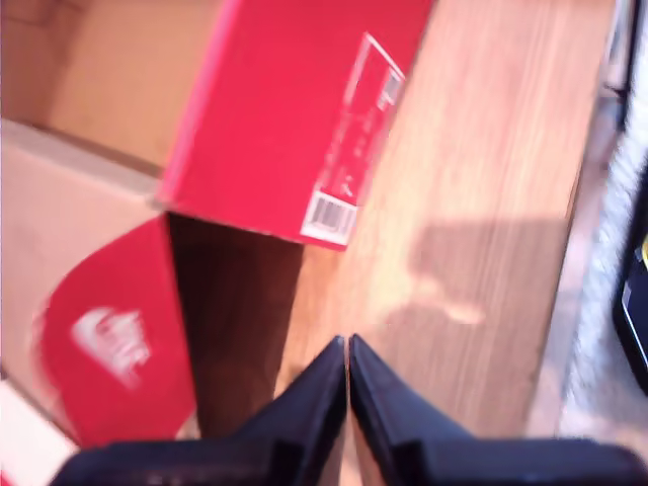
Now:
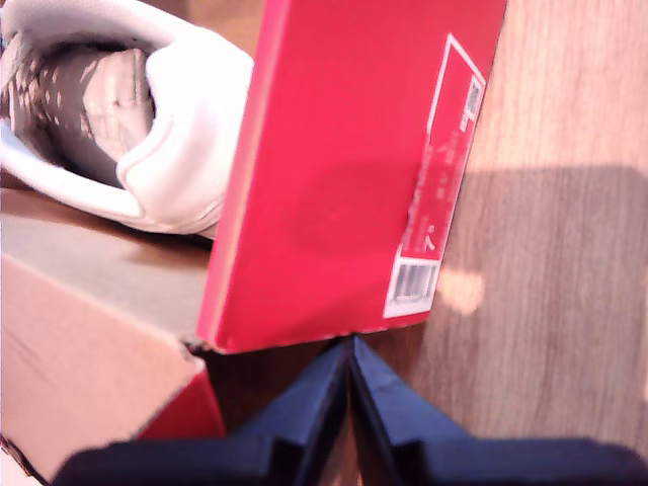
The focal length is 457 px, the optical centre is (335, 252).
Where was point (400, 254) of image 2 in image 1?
[318, 188]
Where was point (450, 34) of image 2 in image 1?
[367, 33]
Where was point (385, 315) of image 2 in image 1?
[302, 232]
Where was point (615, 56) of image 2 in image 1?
[489, 63]
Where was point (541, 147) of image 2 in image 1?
[433, 126]
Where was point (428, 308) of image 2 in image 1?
[344, 243]
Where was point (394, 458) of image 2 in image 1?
on the gripper
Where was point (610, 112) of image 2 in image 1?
[480, 104]
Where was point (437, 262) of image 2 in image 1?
[355, 208]
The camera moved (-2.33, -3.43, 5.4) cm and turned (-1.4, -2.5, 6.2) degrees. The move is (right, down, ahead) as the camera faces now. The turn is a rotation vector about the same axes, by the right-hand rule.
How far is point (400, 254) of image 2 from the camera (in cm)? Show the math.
In image 1: (318, 188)
Lens distortion: small
Without the rotation = (318, 188) rotated by (1.4, 2.5, -6.2) degrees = (330, 178)
Shift in y = 178 - 254 = -76 px
Pixels from centre = 178 - 252 = -74 px
Depth = (focal length * move down - pixels from centre * move ahead) / shift = (457 * (-3.43) - (-74) * 5.4) / (-76) = (-1567.51 - (-399.6)) / (-76) = -1167.91 / (-76) = 15.4 cm
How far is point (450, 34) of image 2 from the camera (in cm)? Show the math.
In image 1: (367, 33)
Lens distortion: small
Without the rotation = (367, 33) rotated by (1.4, 2.5, -6.2) degrees = (363, 15)
Shift in x = 363 - 450 = -87 px
Pixels from centre = 363 - 335 = 28 px
Depth = (focal length * move right - pixels from centre * move ahead) / shift = (457 * (-2.33) - 28 * 5.4) / (-87) = (-1064.81 - 151.2) / (-87) = -1216.01 / (-87) = 14.0 cm
